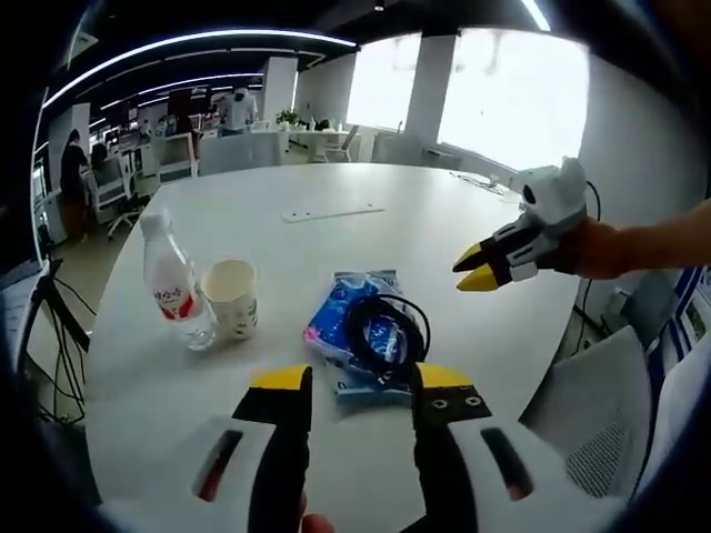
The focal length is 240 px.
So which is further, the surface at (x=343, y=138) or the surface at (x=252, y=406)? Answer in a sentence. Between the surface at (x=252, y=406) and the surface at (x=343, y=138), the one that lies farther from the camera is the surface at (x=343, y=138).
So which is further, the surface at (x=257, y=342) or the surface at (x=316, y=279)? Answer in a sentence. Between the surface at (x=316, y=279) and the surface at (x=257, y=342), the one that lies farther from the camera is the surface at (x=316, y=279).
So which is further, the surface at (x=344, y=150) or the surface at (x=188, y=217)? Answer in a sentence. Between the surface at (x=188, y=217) and the surface at (x=344, y=150), the one that lies farther from the camera is the surface at (x=344, y=150).
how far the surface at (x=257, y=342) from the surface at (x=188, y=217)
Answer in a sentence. In the real scene, the surface at (x=257, y=342) and the surface at (x=188, y=217) are separated by 46.5 centimeters, point to point.
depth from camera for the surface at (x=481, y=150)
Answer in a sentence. From where the picture was taken, the surface at (x=481, y=150) is about 222.2 centimeters away.
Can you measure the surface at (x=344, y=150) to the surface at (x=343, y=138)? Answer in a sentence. Between the surface at (x=344, y=150) and the surface at (x=343, y=138), the distance is 73.9 centimeters.
